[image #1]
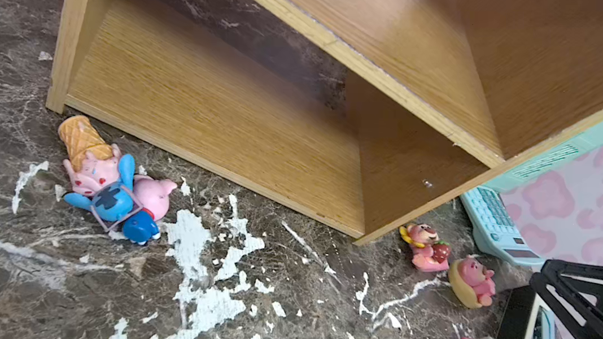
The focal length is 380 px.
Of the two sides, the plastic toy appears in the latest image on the right.
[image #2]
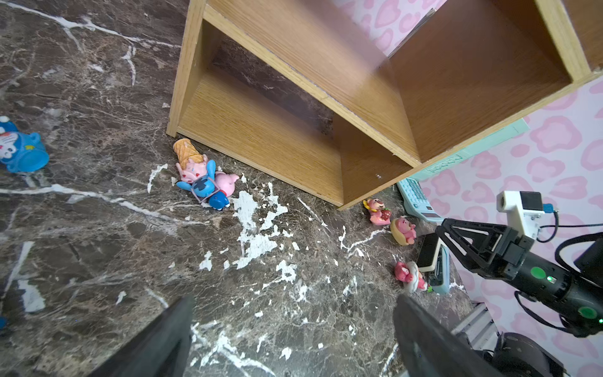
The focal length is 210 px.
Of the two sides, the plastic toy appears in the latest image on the right.
